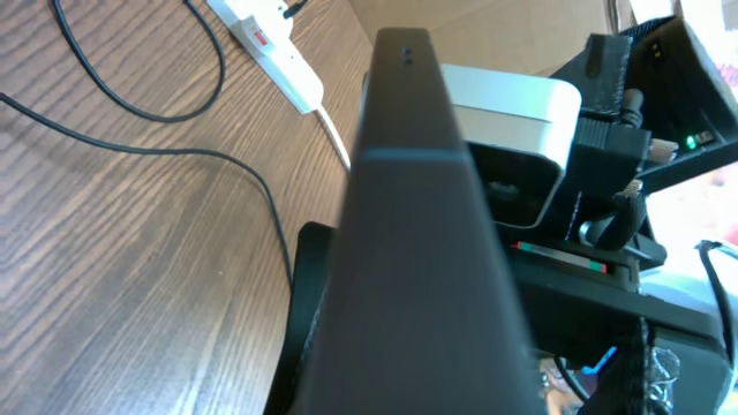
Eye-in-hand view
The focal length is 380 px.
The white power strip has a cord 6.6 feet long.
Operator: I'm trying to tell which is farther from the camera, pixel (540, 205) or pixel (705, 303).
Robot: pixel (705, 303)
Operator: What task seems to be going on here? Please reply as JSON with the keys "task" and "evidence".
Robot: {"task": "unclear", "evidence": "no object is plainly being grasped or worked on; only equipment, cables and a power strip are in view"}
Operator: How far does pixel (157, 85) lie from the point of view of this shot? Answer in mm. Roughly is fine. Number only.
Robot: 358
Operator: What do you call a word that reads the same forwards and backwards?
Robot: A palindrome
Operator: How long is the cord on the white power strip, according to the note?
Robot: The power strip's cord is 6.6 feet long.
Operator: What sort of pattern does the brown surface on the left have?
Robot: Streaky wood grain
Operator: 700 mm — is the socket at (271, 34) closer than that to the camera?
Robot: yes
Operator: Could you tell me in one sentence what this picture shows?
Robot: A close, tilted view past a long dark gripper-like part shows a brown surface with cables and a white power strip, alongside black equipment and a silvery box with rounded corners.
